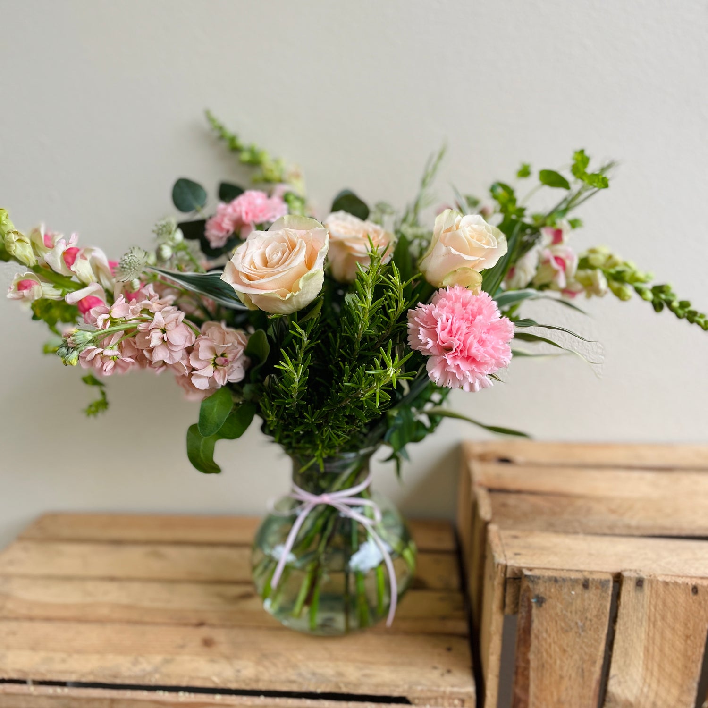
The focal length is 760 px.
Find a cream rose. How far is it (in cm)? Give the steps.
Position in the image: (280, 266)
Endpoints: (239, 297), (326, 229)
Apparent size = sqrt((326 - 239)^2 + (297 - 229)^2) = 110 px
Physical size ≈ 6.6 cm
Distance = focal length * physical size / apparent size = 760 * 6.6 / 110 = 45.6 cm
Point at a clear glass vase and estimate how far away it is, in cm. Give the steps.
Position in the image: (332, 552)
Endpoints: (316, 633), (350, 453)
Apparent size = sqrt((350 - 316)^2 + (633 - 453)^2) = 183 px
Physical size ≈ 14.5 cm
Distance = focal length * physical size / apparent size = 760 * 14.5 / 183 = 60.2 cm
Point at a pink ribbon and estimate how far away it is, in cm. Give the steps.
Position in the image: (347, 510)
Endpoints: (290, 492), (395, 571)
Apparent size = sqrt((395 - 290)^2 + (571 - 492)^2) = 131 px
Physical size ≈ 10.4 cm
Distance = focal length * physical size / apparent size = 760 * 10.4 / 131 = 60.3 cm
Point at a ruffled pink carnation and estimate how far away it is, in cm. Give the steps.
Position in the image: (460, 338)
Endpoints: (420, 304), (497, 370)
Apparent size = sqrt((497 - 420)^2 + (370 - 304)^2) = 101 px
Physical size ≈ 6.0 cm
Distance = focal length * physical size / apparent size = 760 * 6.0 / 101 = 45.1 cm
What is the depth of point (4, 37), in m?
0.646
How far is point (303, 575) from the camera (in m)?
0.603
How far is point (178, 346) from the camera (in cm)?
48.6
